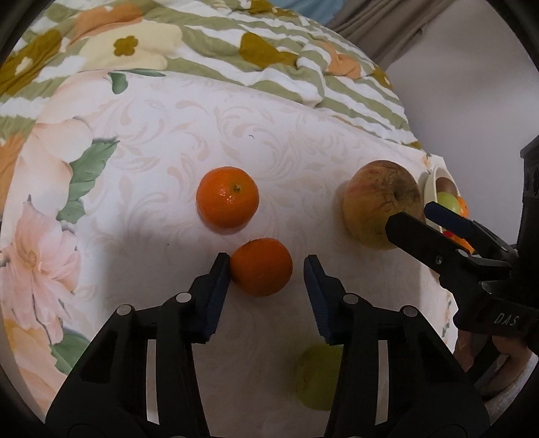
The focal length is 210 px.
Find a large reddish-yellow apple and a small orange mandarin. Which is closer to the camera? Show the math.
Large reddish-yellow apple: at (382, 189), depth ≈ 13.0 cm
Small orange mandarin: at (227, 193), depth ≈ 10.8 cm
Compare the depths: 10.8 < 13.0
Closer to the camera: small orange mandarin
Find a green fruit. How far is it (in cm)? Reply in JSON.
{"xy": [317, 368], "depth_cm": 9.5}
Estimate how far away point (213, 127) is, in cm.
14.9
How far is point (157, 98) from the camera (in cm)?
13.6
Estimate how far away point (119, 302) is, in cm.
9.1
